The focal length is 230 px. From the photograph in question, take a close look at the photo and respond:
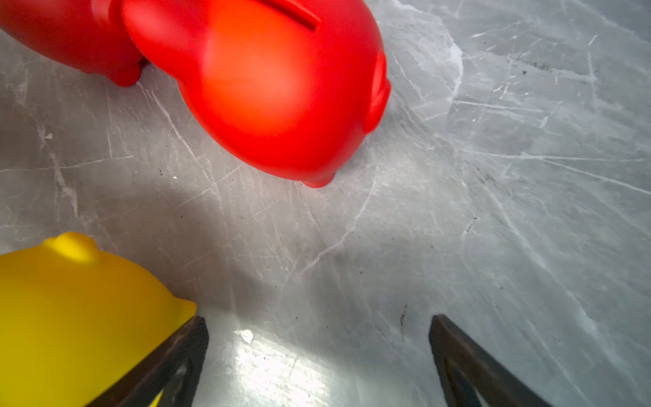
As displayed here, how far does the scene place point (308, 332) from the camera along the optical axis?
0.505ft

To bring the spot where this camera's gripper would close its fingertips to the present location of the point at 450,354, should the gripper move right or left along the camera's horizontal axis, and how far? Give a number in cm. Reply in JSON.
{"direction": "right", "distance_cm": 4.7}

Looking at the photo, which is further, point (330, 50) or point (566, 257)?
point (566, 257)

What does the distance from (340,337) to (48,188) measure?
271 mm

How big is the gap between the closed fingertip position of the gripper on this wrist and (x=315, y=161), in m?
0.071

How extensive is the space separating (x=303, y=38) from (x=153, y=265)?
18.2 cm

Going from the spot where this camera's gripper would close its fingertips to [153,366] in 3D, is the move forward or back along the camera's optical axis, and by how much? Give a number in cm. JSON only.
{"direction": "back", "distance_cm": 2.7}

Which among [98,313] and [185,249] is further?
[185,249]

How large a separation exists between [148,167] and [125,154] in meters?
0.026

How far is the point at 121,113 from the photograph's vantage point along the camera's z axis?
0.688 feet

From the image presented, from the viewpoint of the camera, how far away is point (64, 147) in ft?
0.679

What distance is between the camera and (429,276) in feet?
0.508

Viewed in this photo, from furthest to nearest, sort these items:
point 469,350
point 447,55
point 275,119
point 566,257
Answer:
point 447,55 > point 566,257 > point 275,119 > point 469,350

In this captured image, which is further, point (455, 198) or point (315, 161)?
point (455, 198)

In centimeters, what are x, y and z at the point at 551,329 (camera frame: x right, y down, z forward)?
(14.5, 7.5, 14.2)

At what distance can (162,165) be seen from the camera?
0.634 ft

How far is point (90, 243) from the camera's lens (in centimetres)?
11.1

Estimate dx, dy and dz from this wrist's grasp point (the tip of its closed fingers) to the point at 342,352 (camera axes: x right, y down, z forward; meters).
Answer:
(0.015, 0.043, 0.054)

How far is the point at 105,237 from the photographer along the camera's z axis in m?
0.183

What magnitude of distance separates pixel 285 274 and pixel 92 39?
0.211 meters

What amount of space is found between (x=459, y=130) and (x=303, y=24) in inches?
5.73

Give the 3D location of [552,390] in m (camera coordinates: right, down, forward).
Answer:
(0.138, 0.105, 0.135)

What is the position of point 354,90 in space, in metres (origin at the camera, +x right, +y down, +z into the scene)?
(0.016, -0.043, 0.098)

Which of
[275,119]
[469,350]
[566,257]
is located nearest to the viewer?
[469,350]

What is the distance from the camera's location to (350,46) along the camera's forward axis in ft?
0.306

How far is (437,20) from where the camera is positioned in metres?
0.201

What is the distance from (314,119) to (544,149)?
182 mm
